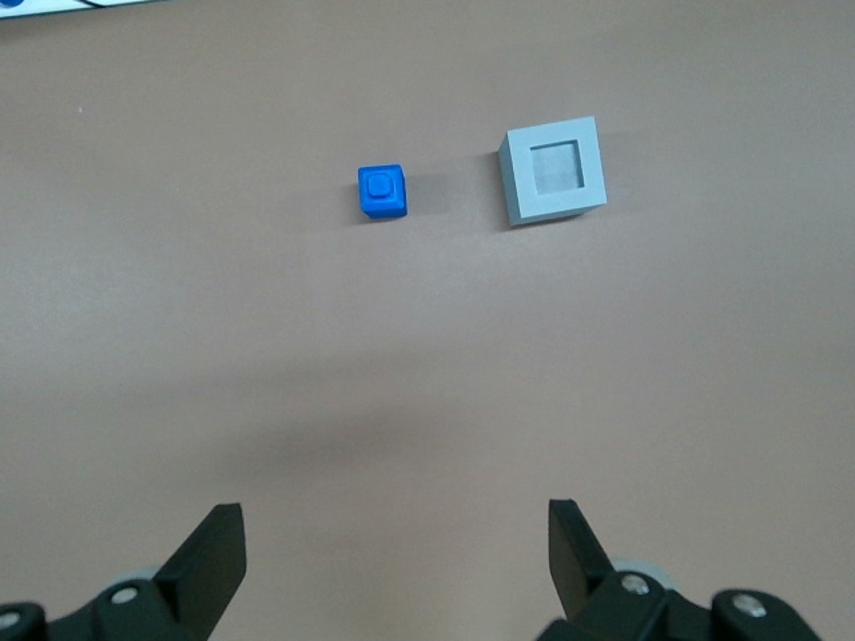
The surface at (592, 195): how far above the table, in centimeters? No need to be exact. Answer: 7 cm.
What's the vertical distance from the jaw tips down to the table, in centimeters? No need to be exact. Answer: 46 cm.
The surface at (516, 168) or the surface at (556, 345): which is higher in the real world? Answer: The surface at (516, 168).
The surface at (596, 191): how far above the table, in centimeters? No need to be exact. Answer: 7 cm.
